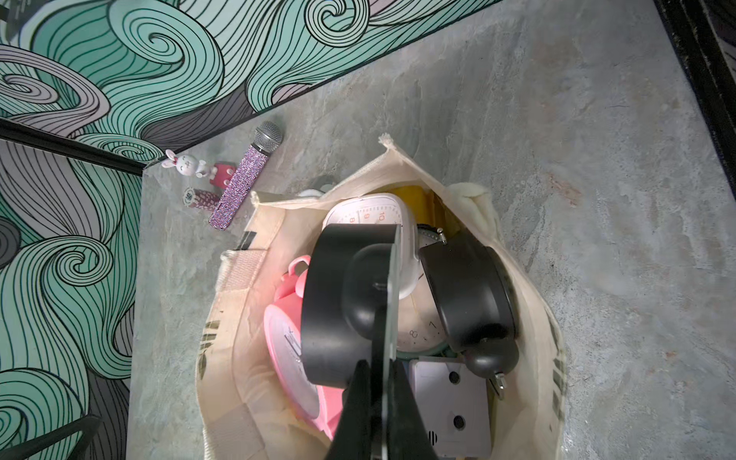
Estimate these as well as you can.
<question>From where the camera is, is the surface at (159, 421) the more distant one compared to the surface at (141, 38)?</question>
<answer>yep</answer>
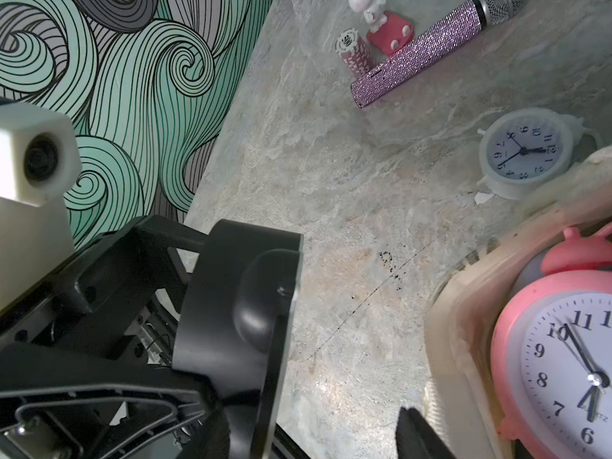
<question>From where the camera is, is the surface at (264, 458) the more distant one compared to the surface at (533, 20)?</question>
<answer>nope</answer>
